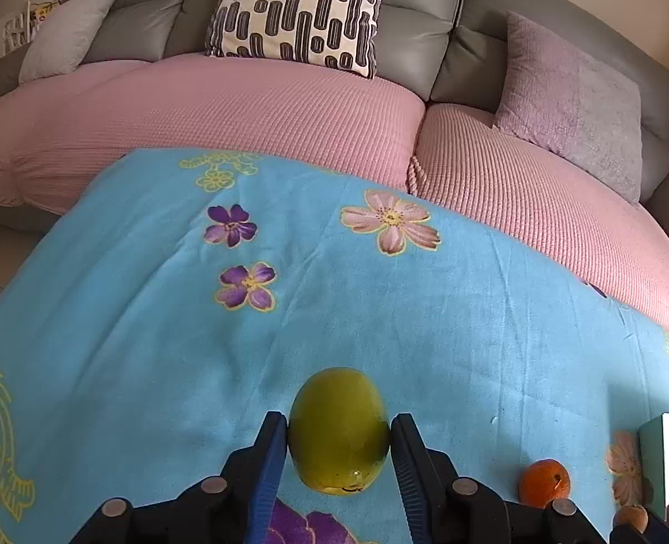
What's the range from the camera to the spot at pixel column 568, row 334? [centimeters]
25.1 cm from the camera.
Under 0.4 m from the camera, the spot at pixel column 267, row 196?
Yep
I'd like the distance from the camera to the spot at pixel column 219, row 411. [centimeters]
About 16.4 cm from the camera.
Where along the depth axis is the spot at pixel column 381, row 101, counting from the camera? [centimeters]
That's 56.4 cm.
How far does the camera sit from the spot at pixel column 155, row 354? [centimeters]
About 17.7 cm from the camera.
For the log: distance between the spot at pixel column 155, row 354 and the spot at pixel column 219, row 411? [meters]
About 0.053 m, straight-line.
